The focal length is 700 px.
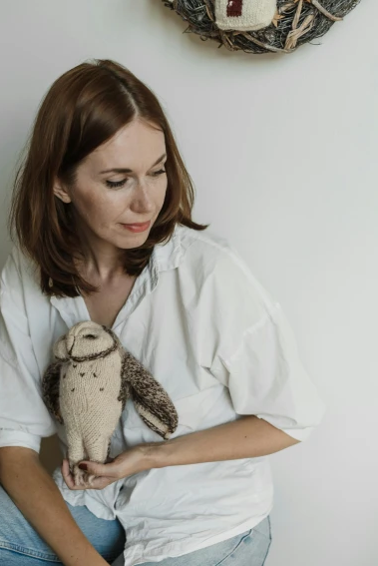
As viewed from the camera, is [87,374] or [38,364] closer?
[87,374]

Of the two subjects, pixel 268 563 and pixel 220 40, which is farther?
pixel 268 563

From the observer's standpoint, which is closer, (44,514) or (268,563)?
(44,514)

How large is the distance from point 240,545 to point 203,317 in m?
0.36

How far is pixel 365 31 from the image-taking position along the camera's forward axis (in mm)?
1056

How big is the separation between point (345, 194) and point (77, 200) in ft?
1.38

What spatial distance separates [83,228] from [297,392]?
45cm

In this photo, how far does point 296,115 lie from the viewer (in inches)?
44.7

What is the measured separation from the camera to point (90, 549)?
1.05 metres

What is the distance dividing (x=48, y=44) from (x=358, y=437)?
916mm

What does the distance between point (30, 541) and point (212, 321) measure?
0.47 m

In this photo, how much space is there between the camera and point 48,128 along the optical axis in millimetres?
1042

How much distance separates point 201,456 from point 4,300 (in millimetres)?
434

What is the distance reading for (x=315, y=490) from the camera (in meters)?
1.24

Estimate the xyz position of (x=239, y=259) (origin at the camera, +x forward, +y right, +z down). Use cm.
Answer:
(109, 8, -4)

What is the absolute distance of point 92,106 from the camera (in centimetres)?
100

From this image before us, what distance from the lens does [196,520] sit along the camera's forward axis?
108cm

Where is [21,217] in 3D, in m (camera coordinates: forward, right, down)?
(1.16, -0.28, -0.11)

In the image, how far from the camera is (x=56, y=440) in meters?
1.51

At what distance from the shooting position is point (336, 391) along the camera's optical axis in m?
1.19

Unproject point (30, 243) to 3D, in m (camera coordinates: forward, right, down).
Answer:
(1.16, -0.26, -0.07)
